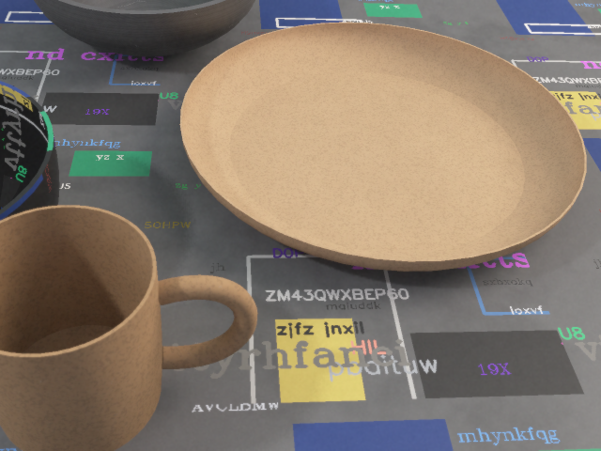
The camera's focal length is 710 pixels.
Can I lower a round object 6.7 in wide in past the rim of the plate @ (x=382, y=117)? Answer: Yes
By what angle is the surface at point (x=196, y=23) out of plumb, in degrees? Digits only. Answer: 10
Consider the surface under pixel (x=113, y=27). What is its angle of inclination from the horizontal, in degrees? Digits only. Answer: 79
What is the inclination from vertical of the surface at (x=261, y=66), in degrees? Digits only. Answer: 58
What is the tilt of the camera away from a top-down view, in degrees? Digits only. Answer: 47
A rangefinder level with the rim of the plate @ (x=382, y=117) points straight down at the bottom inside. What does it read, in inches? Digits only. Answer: 1.0
